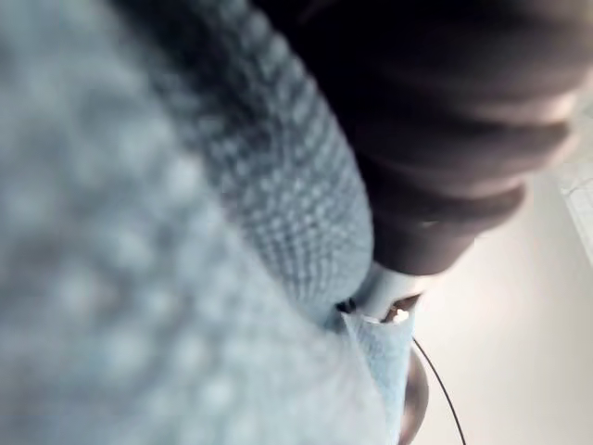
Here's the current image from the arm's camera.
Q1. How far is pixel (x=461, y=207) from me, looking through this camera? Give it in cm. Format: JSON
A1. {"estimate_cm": 8}

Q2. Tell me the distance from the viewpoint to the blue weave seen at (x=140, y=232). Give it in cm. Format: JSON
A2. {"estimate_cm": 4}

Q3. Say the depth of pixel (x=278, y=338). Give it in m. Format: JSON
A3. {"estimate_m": 0.05}

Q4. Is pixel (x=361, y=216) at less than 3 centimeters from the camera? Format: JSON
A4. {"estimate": false}

